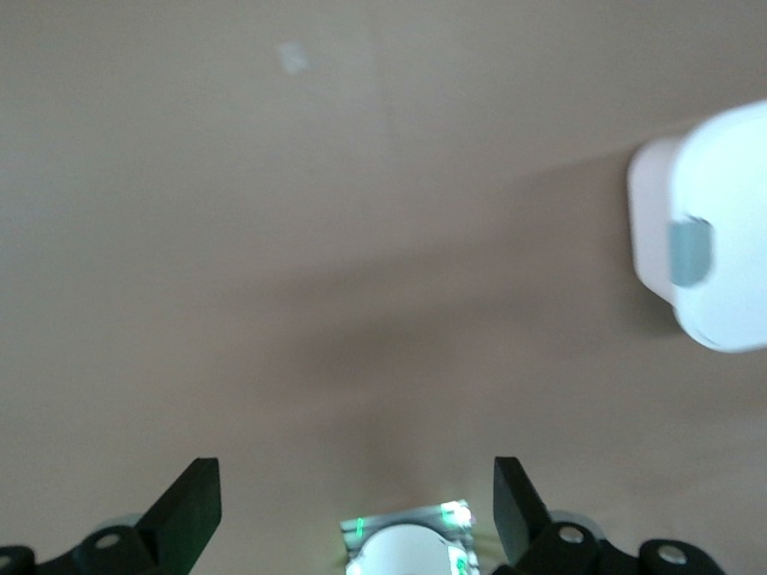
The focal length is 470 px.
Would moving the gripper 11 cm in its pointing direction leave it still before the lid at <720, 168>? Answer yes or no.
Yes

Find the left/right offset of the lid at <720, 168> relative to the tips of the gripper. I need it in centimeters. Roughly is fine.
right by 31

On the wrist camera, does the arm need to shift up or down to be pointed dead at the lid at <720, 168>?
up

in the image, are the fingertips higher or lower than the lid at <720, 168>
Lower

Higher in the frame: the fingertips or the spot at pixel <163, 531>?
The fingertips

